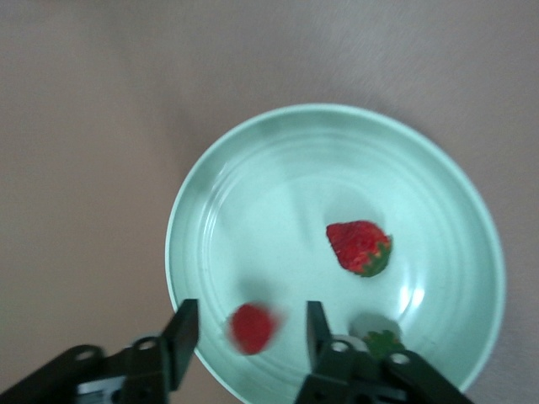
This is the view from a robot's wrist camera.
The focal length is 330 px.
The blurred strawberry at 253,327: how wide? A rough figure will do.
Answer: 27 millimetres
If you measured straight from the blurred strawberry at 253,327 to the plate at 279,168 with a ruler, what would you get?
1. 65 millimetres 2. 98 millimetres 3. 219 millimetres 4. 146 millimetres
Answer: 2. 98 millimetres
